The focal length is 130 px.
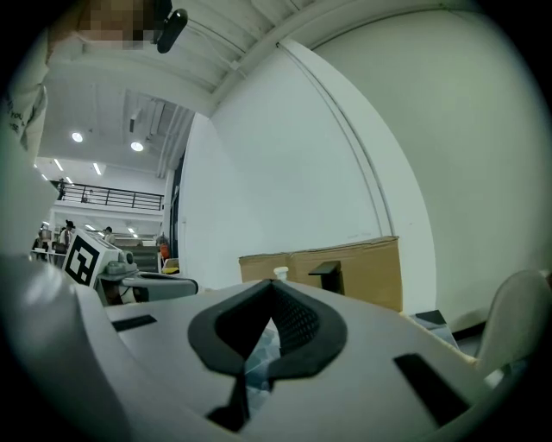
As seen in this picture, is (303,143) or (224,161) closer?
(303,143)

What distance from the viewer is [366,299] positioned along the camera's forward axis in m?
0.253

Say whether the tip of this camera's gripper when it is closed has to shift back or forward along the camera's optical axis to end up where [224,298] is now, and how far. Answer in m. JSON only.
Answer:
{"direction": "back", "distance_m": 0.039}

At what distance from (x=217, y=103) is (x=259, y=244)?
5.806 ft

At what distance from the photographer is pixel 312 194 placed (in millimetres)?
421

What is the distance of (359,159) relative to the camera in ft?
1.046

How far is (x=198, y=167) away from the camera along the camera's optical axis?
1331 mm

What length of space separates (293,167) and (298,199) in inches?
5.21

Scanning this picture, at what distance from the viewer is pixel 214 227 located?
88.5 centimetres

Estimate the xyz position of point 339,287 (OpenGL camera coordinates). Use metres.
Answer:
(0.138, -0.146, -0.246)

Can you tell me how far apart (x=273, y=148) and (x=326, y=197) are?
1.155ft

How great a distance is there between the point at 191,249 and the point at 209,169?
0.882 metres

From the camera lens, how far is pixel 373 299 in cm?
24.1

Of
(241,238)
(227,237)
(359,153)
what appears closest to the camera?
(359,153)

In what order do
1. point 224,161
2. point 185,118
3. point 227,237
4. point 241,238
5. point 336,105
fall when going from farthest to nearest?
point 185,118, point 224,161, point 227,237, point 241,238, point 336,105

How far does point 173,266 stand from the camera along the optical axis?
1.907 metres

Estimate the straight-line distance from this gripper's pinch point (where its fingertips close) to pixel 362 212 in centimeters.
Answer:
33.0

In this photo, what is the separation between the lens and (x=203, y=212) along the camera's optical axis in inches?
41.34

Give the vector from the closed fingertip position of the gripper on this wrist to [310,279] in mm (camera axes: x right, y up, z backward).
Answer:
(110, -125, -254)

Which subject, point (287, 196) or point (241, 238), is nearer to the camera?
point (287, 196)

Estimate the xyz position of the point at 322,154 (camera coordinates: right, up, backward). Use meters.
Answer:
(0.161, 0.224, -0.406)

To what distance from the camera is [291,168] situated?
487 millimetres

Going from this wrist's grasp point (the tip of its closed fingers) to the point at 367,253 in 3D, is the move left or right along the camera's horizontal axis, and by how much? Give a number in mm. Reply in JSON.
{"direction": "right", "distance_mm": 227}

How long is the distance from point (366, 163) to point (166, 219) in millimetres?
5727

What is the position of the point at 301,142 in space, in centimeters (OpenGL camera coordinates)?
(10.3, 30.0, -46.4)

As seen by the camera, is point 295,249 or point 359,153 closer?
point 359,153

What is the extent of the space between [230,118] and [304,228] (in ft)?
3.721
